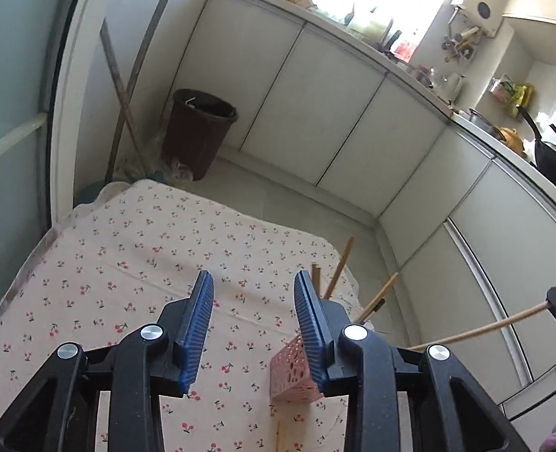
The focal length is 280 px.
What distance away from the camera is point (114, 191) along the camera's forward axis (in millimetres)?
584

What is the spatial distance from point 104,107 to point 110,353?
28.63 inches

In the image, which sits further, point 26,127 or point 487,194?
point 487,194

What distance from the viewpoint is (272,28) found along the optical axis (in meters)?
0.925

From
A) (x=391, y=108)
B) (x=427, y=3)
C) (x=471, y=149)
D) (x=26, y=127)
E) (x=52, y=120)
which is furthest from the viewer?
(x=427, y=3)

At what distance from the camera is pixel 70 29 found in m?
0.193

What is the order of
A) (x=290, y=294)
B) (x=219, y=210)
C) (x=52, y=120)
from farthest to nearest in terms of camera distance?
(x=219, y=210)
(x=290, y=294)
(x=52, y=120)

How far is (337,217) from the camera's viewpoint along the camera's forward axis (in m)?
1.453

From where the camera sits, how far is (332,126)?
1184 millimetres

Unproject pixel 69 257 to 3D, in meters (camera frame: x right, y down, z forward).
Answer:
(-0.304, 0.052, 0.335)

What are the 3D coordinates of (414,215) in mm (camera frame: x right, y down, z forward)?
(631, -42, 1208)

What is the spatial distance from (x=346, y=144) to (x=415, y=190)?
408 mm

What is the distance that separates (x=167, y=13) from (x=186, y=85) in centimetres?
44.6

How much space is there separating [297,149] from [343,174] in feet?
0.839

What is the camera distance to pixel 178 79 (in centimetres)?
104.9

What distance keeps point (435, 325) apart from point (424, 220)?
46.9cm

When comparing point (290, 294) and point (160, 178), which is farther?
point (160, 178)

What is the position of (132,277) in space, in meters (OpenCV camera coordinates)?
(-0.213, 0.079, 0.377)

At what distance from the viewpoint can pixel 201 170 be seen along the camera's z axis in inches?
42.13

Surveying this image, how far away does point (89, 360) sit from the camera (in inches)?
2.63

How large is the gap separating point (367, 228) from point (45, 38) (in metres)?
1.559

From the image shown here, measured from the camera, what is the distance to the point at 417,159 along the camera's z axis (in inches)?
49.66

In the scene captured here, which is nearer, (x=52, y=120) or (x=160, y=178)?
(x=52, y=120)
